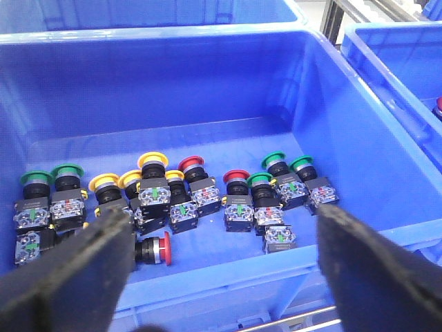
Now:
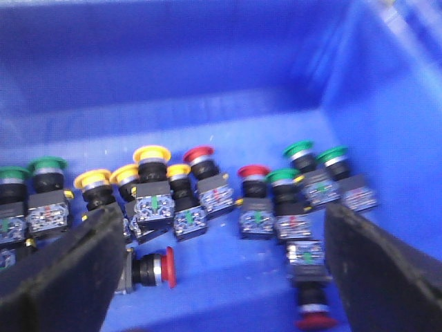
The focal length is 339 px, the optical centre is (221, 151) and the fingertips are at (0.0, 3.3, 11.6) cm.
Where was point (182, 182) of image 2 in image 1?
[177, 183]
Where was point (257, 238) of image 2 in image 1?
[240, 229]
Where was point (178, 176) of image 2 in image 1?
[174, 178]
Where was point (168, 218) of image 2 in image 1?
[166, 203]
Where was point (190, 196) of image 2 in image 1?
[183, 194]
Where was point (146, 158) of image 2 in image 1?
[148, 161]
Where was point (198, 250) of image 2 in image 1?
[190, 240]
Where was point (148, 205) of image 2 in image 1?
[149, 194]
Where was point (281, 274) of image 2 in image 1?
[260, 257]
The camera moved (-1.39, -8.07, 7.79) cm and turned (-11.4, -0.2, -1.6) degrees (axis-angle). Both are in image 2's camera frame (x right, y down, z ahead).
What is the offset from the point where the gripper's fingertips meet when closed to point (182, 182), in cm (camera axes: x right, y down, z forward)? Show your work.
Match in image 1: (177, 183)
Lens distortion: small
Without the rotation = (177, 183) rotated by (11.4, 0.2, 1.6) degrees = (178, 114)
Disparity in y = 114 - 182 = -68 px
Pixels from centre = 114 - 151 = -37 px
Depth = (focal length * move down - pixels from centre * move ahead) / disparity = (339 * (-8.07) - (-37) * 7.79) / (-68) = (-2735.73 - (-288.23)) / (-68) = -2447.5 / (-68) = 36.0 cm
Right of the camera = (x - centre x) * depth / focal length = (182 - 221) * 36.0 / 339 = -4.1 cm
Down from the camera = (y - centre y) * depth / focal length = (182 - 151) * 36.0 / 339 = 3.3 cm
Offset = (right, down, depth) - fingertips = (-4.1, 3.3, 36.0) - (0.0, 3.3, 11.6) = (-4.1, 0.0, 24.4) cm
Between the fingers? no
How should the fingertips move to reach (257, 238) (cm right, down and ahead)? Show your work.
Match in image 1: (240, 229)
Lens distortion: small
Without the rotation = (240, 229) rotated by (11.4, 0.2, 1.6) degrees = (239, 161)
Disparity in y = 161 - 238 = -77 px
Pixels from centre = 161 - 151 = 10 px
Depth = (focal length * move down - pixels from centre * move ahead) / disparity = (339 * (-8.07) - 10 * 7.79) / (-77) = (-2735.73 - 77.9) / (-77) = -2813.63 / (-77) = 36.5 cm
Right of the camera = (x - centre x) * depth / focal length = (257 - 221) * 36.5 / 339 = 3.9 cm
Down from the camera = (y - centre y) * depth / focal length = (238 - 151) * 36.5 / 339 = 9.4 cm
Offset = (right, down, depth) - fingertips = (3.9, 9.4, 36.5) - (0.0, 3.3, 11.6) = (3.9, 6.1, 24.9) cm
Between the fingers? no
